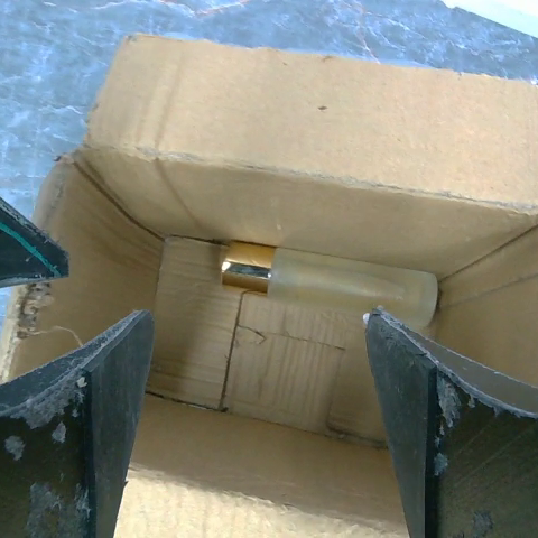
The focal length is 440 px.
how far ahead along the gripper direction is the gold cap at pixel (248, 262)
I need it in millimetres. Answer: 141mm
